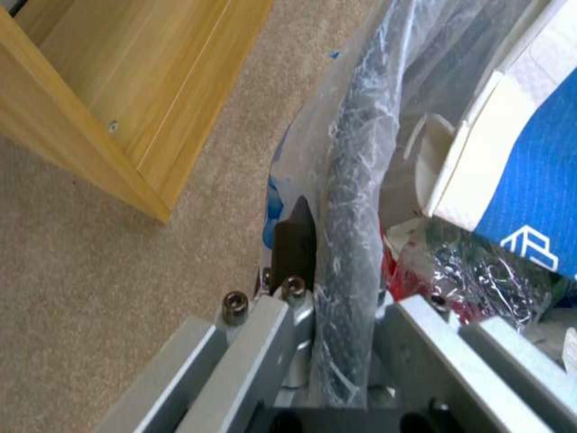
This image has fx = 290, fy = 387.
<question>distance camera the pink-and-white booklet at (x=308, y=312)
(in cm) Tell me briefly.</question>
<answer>This photo doesn't show any pink-and-white booklet.</answer>
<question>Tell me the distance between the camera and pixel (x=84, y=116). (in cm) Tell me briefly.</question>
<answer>The distance from the camera to pixel (x=84, y=116) is 28.4cm.</answer>
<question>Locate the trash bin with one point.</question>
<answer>(x=349, y=198)</answer>
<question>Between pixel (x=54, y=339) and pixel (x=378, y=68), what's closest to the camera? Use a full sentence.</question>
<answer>The nearer to the camera, of pixel (x=54, y=339) and pixel (x=378, y=68), is pixel (x=378, y=68).</answer>
